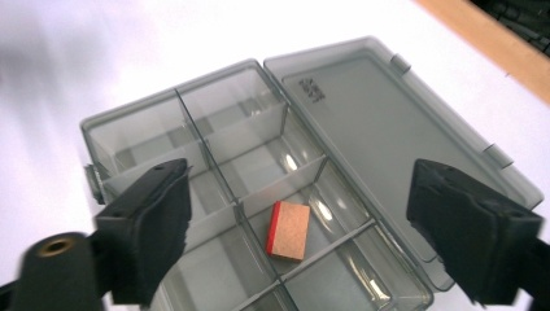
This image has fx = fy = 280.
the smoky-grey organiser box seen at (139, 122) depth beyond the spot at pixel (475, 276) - 5.3 inches.
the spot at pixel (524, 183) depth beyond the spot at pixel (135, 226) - 6.1 inches.
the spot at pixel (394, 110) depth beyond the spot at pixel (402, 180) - 1.4 inches.
